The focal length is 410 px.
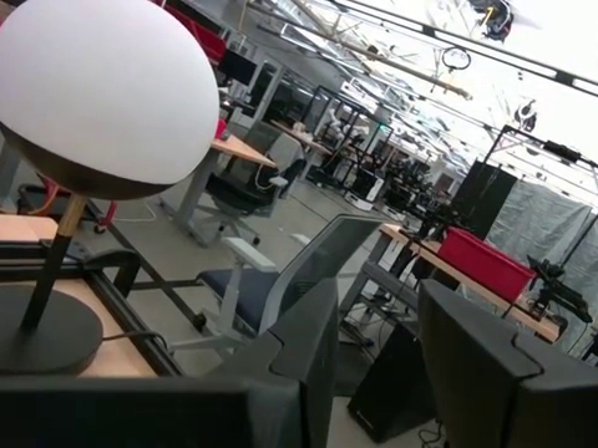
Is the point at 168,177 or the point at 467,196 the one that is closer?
the point at 168,177

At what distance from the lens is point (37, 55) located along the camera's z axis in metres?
0.338

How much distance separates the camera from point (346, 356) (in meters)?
2.558

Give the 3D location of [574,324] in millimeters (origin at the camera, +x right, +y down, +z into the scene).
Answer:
(1767, 643, 2386)

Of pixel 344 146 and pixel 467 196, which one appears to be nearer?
pixel 467 196

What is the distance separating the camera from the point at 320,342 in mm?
70

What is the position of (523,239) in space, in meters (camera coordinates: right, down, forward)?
(2.144, 0.148, 3.617)

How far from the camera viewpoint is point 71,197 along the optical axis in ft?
1.445

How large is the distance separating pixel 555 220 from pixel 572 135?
4.192 feet

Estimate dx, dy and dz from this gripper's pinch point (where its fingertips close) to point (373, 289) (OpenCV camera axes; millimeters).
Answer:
(543, 473, 2872)

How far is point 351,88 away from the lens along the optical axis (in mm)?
5406

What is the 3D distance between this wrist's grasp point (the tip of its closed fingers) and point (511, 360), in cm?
5.0

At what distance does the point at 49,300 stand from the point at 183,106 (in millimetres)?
321

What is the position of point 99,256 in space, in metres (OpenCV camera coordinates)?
(-0.305, 0.051, 0.645)

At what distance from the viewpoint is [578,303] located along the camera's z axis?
2.309m

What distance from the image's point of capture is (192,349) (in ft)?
5.848

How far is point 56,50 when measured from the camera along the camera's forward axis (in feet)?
1.111

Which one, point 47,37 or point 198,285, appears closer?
point 47,37

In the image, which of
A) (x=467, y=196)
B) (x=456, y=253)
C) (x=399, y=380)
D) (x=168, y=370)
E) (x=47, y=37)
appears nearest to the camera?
(x=47, y=37)

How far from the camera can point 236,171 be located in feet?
11.355

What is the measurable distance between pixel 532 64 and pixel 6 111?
143.27 inches

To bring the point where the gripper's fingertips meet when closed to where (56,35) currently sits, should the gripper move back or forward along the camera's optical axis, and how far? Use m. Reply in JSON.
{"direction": "forward", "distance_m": 0.231}

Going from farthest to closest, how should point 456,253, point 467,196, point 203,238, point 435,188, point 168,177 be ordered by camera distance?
1. point 435,188
2. point 467,196
3. point 203,238
4. point 456,253
5. point 168,177

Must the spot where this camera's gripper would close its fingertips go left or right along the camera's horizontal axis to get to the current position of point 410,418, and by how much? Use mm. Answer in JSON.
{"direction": "right", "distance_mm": 574}

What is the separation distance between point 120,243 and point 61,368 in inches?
92.86

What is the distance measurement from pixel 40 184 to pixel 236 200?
49.87 inches

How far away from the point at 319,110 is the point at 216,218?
8.526 ft
